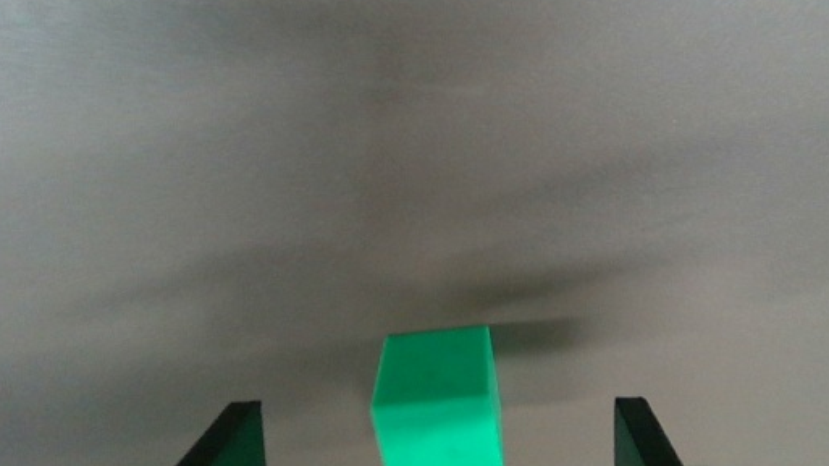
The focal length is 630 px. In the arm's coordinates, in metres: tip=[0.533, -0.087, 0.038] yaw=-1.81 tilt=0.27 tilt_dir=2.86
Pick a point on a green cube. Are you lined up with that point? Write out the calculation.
Green cube: pixel (435, 397)
Spot straight below the gripper: (447, 318)
Offset right in the image ≈ -0.002 m
Offset up in the image ≈ -0.006 m
Image right, in the arm's axes = (cos(yaw), sin(yaw)) = (cos(-1.81), sin(-1.81)) = (-0.237, -0.972)
Image up, in the arm's axes = (-sin(yaw), cos(yaw)) = (0.972, -0.237)
Move = offset right · image right + offset up · image up = -0.002 · (-0.237, -0.972) + (-0.006) · (0.972, -0.237) = (-0.005, 0.003) m
Goal = tip + move = (0.533, -0.087) + (-0.005, 0.003) = (0.528, -0.084) m
Distance to move = √((-0.005)² + 0.003²) = 0.006 m
Lined up (within 0.02 m)? 0.006 < 0.02, so yes
